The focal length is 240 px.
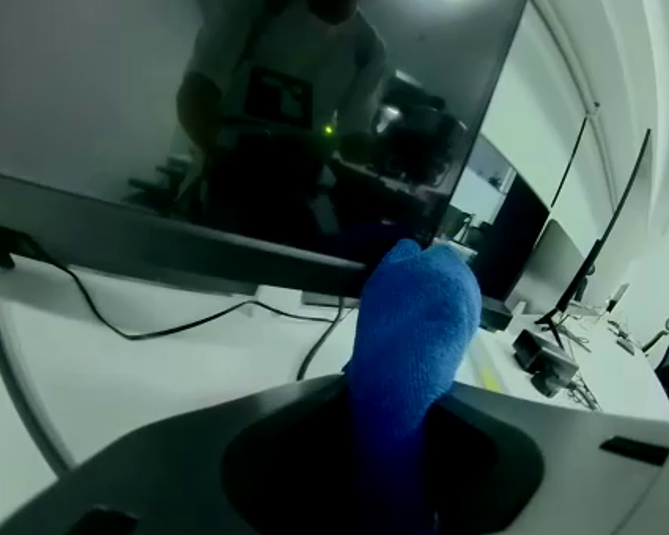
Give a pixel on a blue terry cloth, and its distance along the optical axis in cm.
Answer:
[410,353], 8.0 cm

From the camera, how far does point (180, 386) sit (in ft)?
0.573

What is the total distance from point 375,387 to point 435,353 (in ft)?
0.085

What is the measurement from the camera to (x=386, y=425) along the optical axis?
7.7 centimetres

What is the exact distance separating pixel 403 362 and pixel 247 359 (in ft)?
0.621

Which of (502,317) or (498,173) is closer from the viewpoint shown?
(502,317)

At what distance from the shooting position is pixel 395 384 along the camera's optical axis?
7.9cm

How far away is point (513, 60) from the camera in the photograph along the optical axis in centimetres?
43.9

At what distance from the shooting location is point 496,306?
11.67 inches

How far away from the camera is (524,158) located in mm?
635

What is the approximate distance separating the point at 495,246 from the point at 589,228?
1.311 metres

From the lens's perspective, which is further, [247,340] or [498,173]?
[498,173]

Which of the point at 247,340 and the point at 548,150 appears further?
the point at 548,150

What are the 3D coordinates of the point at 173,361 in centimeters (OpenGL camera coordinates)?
(-14.4, -8.3, -19.2)

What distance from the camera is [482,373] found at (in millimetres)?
242

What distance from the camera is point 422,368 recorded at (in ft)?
0.253

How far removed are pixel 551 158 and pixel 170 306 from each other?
4.158 ft

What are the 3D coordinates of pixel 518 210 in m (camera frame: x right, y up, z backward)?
(0.719, 0.224, -0.747)
